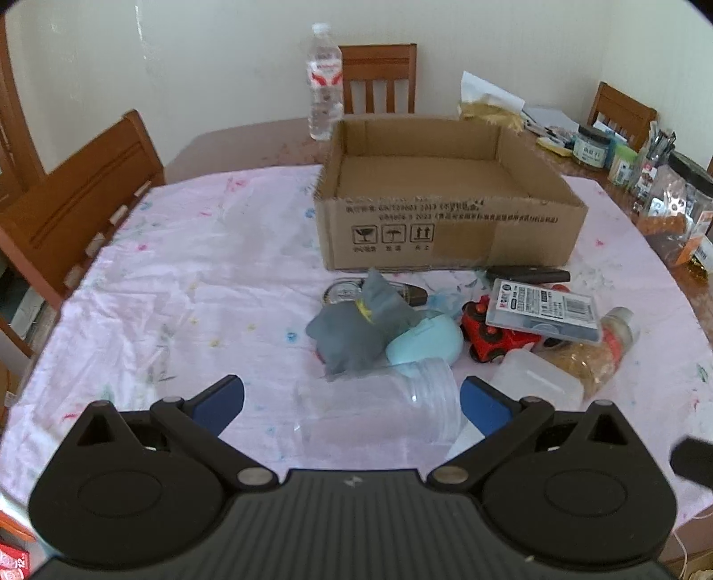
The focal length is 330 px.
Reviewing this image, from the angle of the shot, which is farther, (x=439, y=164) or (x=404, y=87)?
(x=404, y=87)

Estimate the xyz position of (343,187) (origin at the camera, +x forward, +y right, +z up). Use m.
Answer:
(0.387, -0.012, 0.135)

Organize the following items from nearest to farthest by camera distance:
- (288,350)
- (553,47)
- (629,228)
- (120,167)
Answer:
(288,350), (629,228), (120,167), (553,47)

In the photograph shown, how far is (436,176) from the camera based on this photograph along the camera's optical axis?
1.350ft

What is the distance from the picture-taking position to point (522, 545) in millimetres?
37

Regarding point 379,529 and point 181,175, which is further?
point 181,175

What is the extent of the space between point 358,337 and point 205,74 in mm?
1403

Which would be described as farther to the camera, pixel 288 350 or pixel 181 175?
pixel 181 175

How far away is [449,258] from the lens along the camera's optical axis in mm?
292

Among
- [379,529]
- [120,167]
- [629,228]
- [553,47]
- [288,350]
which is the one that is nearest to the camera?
[379,529]

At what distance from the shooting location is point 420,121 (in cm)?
41.9

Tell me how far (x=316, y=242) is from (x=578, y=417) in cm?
29.9

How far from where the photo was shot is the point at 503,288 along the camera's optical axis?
23.7cm

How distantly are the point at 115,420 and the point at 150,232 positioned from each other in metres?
0.387

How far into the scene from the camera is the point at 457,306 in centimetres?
27.6

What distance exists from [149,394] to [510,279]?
307mm

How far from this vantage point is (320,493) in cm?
5.4

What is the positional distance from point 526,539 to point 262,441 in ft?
0.638

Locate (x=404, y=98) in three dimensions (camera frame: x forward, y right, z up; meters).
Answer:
(1.142, 0.207, 0.803)

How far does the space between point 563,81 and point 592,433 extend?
66.39 inches

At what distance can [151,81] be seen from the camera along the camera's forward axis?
1.013m

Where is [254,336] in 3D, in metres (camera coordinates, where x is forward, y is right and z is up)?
(0.262, -0.080, -0.030)

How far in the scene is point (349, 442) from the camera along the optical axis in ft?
0.658
